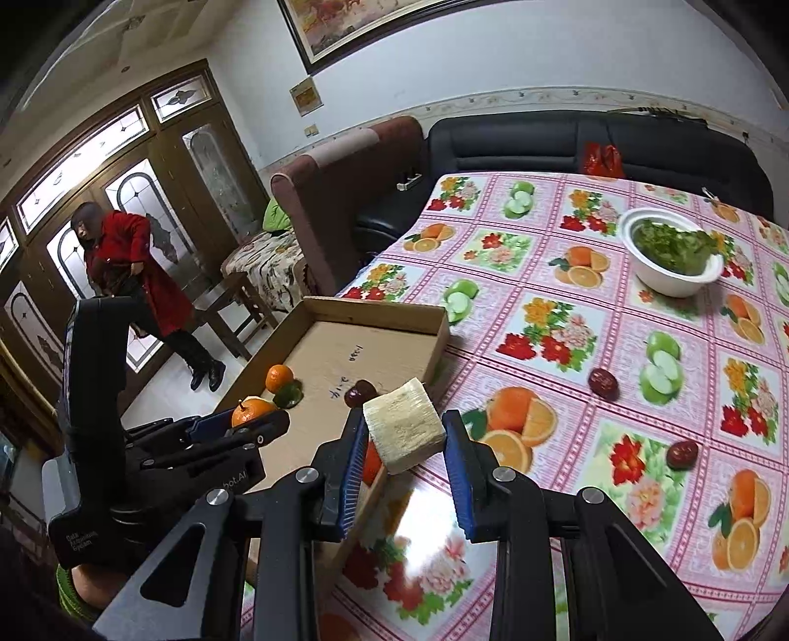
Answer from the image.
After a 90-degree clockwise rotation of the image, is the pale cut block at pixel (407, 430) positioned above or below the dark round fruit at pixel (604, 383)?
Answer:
above
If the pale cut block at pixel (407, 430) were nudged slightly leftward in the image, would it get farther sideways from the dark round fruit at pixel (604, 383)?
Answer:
yes
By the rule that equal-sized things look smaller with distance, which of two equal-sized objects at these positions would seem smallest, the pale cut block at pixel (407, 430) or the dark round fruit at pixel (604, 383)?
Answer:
the dark round fruit
